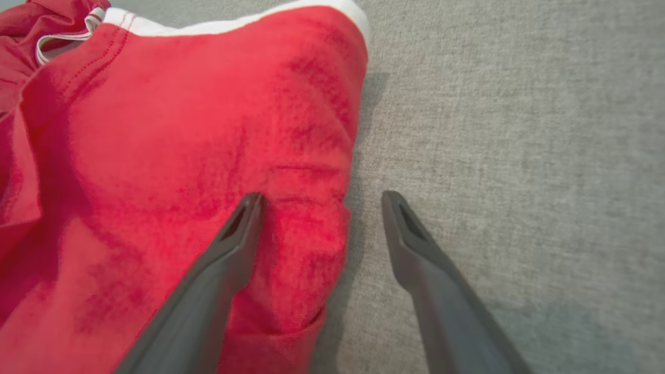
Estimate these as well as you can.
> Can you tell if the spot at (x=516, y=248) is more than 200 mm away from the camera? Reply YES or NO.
NO
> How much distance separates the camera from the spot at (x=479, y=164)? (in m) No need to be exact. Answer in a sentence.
Measured from the camera, the spot at (x=479, y=164) is 0.10 m away.
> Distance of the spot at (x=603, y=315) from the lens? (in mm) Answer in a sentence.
The estimated depth of the spot at (x=603, y=315) from the camera is 78 mm.
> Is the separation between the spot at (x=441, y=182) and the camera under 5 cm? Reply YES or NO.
NO
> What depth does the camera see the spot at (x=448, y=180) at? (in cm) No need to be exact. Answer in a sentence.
The spot at (x=448, y=180) lies at roughly 10 cm from the camera.
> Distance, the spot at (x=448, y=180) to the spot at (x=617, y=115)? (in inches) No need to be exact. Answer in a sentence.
The distance from the spot at (x=448, y=180) to the spot at (x=617, y=115) is 2 in.
